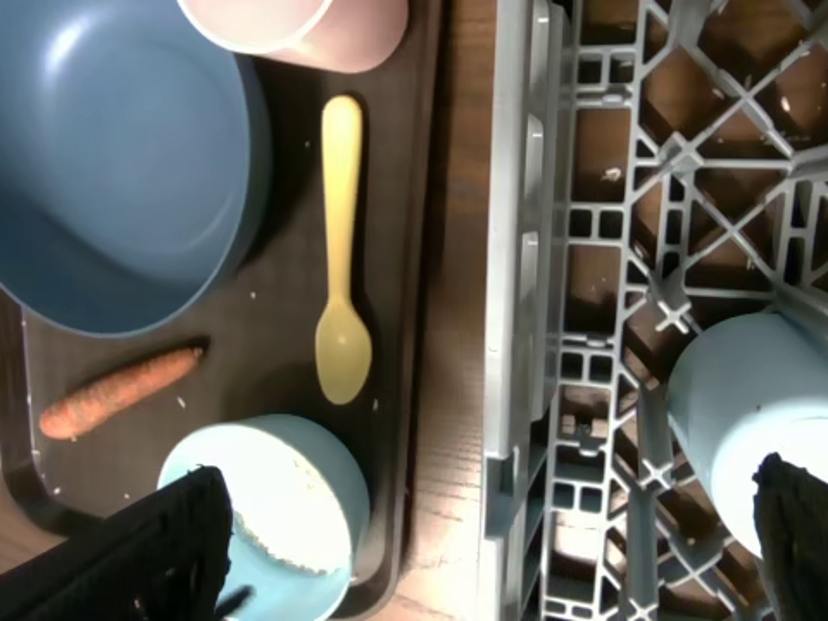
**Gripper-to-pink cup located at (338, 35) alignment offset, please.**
left 57mm, up 78mm

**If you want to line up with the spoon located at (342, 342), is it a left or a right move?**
left

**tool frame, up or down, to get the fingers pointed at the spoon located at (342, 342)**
down

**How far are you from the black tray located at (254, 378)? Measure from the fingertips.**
270mm

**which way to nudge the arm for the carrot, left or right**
left

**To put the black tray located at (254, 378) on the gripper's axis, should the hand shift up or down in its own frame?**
down

